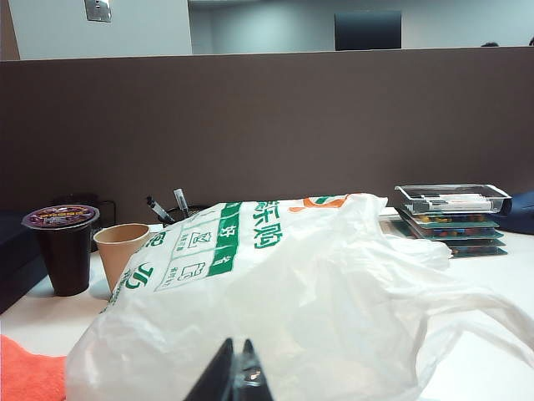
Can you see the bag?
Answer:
Yes
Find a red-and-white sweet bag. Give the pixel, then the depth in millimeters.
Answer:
I can't spot any red-and-white sweet bag.
